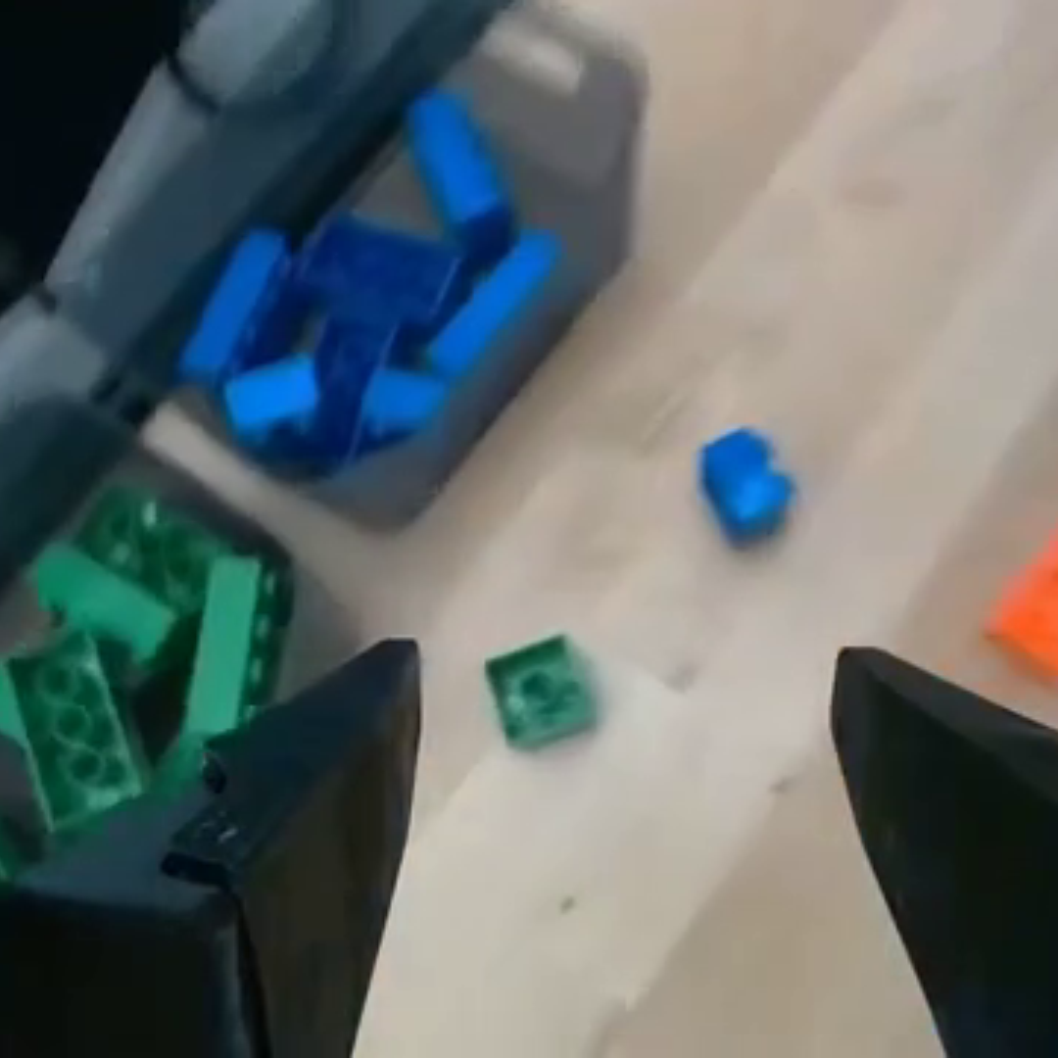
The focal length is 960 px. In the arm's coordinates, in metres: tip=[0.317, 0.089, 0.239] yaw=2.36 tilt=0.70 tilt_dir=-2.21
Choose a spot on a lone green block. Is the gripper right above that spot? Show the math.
Lone green block: at (539, 692)
Where the gripper would land: (651, 820)
Gap right in the image ≈ -0.039 m
Gap up in the image ≈ 0.045 m
Image right, in the arm's axes = (cos(yaw), sin(yaw)) = (cos(2.36), sin(2.36)) = (-0.710, 0.704)
Image up, in the arm's axes = (-sin(yaw), cos(yaw)) = (-0.704, -0.710)
Move = gap right × image right + gap up × image up = -0.039 × (-0.710, 0.704) + 0.045 × (-0.704, -0.710) = (-0.004, -0.059) m
New position = tip + move = (0.317, 0.089) + (-0.004, -0.059) = (0.313, 0.030) m
Distance to move = √((-0.004)² + (-0.059)²) = 0.059 m
Lined up (within 0.02 m)? 0.059 ≥ 0.02, so no
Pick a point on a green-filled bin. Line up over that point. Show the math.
Green-filled bin: at (36, 706)
Where the gripper would land: (651, 820)
Gap right in the image ≈ -0.211 m
Gap up in the image ≈ 0.036 m
Image right, in the arm's axes = (cos(yaw), sin(yaw)) = (cos(2.36), sin(2.36)) = (-0.710, 0.704)
Image up, in the arm's axes = (-sin(yaw), cos(yaw)) = (-0.704, -0.710)
Move = gap right × image right + gap up × image up = -0.211 × (-0.710, 0.704) + 0.036 × (-0.704, -0.710) = (0.124, -0.174) m
New position = tip + move = (0.317, 0.089) + (0.124, -0.174) = (0.441, -0.085) m
Distance to move = √(0.124² + (-0.174)²) = 0.214 m
Lined up before moving (within 0.02 m)? 0.214 ≥ 0.02, so no
